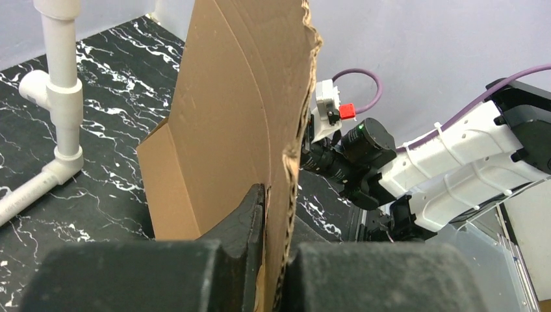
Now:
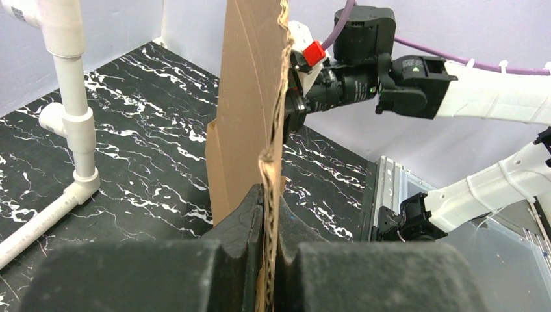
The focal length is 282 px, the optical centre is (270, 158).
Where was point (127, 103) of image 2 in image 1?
[115, 79]
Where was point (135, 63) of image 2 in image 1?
[126, 37]
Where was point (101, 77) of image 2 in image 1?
[87, 48]
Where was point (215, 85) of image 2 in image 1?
hidden
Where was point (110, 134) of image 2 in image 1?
[95, 111]
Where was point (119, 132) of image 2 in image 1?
[106, 110]
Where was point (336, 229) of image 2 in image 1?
[325, 225]
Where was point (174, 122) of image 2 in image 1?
[165, 104]
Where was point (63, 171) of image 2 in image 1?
[42, 147]
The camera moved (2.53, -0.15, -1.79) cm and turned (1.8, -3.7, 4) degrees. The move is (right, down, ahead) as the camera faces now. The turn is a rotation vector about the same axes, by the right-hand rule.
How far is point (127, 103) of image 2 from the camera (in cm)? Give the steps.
In image 1: (115, 79)
Lens distortion: small
Without the rotation = (115, 79) rotated by (-1.8, 3.7, -4) degrees = (134, 101)
Shift in x = 134 - 127 = 7 px, too small to triangulate
Depth by eye ≈ 61.6 cm
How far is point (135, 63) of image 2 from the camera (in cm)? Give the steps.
In image 1: (126, 37)
Lens distortion: small
Without the rotation = (126, 37) rotated by (-1.8, 3.7, -4) degrees = (142, 60)
Shift in x = 142 - 135 = 7 px, too small to triangulate
Depth by eye ≈ 70.6 cm
